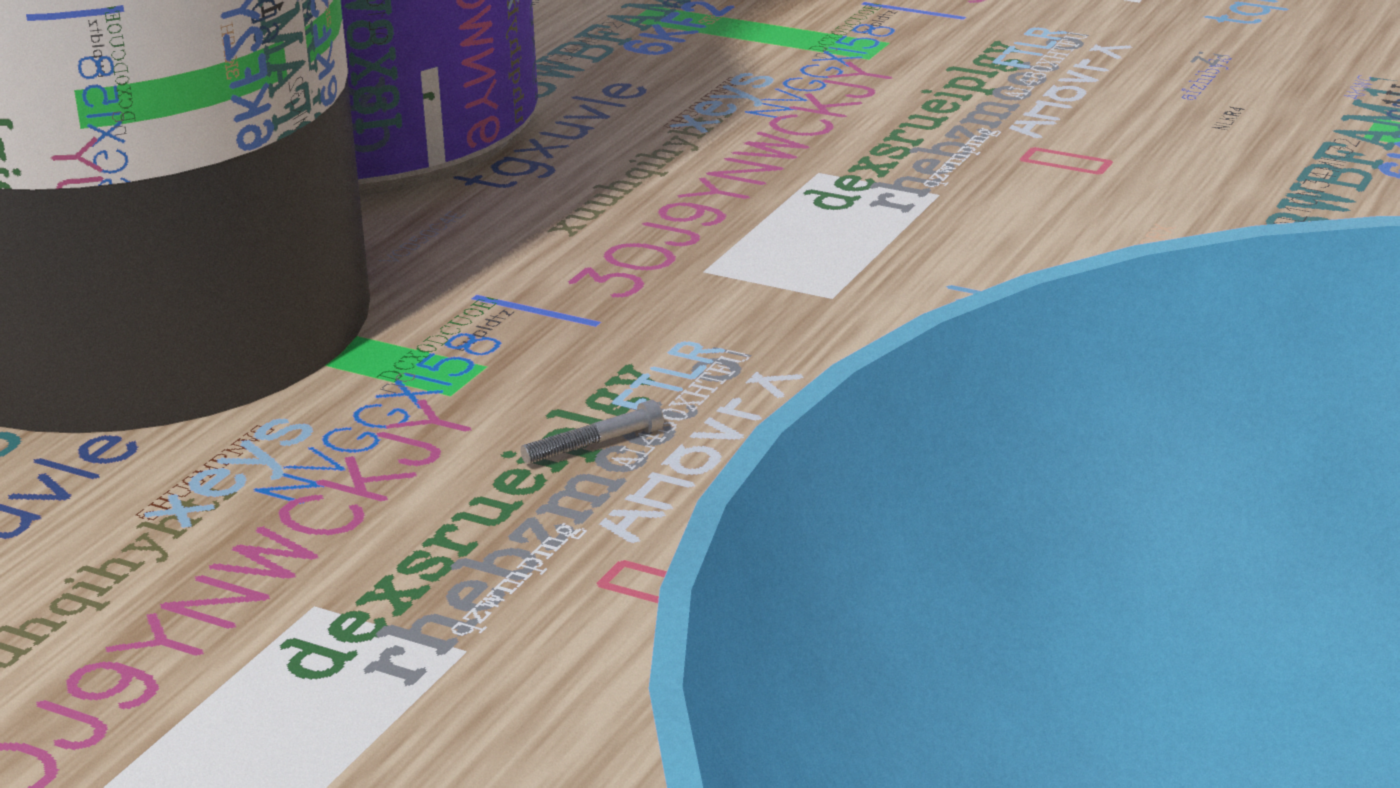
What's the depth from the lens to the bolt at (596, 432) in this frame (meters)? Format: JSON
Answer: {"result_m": 0.347}
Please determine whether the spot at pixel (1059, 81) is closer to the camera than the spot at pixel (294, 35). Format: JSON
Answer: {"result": false}
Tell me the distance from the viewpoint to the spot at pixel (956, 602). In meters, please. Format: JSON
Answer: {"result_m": 0.266}
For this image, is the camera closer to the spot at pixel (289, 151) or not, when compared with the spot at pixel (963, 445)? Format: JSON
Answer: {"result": false}
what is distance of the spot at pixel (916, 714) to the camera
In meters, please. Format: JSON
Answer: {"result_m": 0.254}
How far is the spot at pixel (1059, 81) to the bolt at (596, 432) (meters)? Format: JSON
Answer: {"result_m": 0.166}
